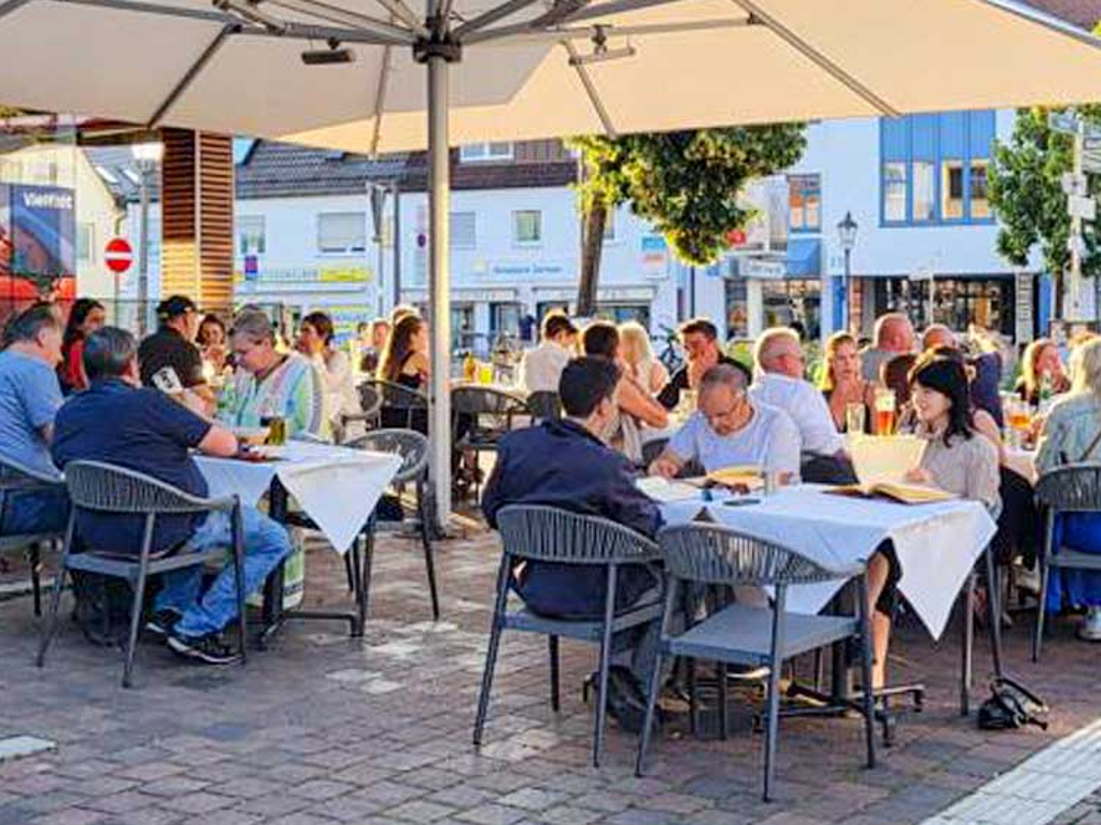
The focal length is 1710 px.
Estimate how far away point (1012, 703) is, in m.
6.07
